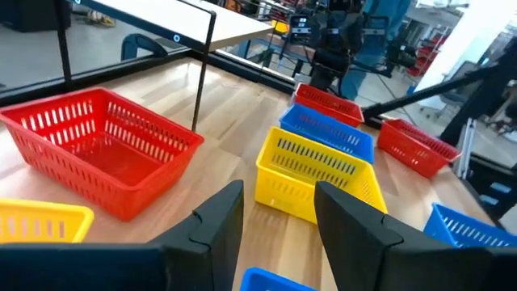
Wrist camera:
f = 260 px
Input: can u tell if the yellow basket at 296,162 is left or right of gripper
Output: right
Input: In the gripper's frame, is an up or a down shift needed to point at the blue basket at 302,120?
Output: down
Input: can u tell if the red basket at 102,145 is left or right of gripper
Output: left
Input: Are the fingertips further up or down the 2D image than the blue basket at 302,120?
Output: Down
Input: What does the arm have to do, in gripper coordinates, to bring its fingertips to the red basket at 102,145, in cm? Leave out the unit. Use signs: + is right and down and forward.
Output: (-20.2, 4.9, 20.0)
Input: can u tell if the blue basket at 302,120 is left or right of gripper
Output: right
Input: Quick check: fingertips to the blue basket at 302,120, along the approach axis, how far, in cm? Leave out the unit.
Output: 38.9
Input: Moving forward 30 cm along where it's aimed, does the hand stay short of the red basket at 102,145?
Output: No
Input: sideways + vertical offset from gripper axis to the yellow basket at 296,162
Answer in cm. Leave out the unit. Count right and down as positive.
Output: (4.3, 9.7)
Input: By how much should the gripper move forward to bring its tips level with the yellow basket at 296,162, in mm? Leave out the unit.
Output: 263
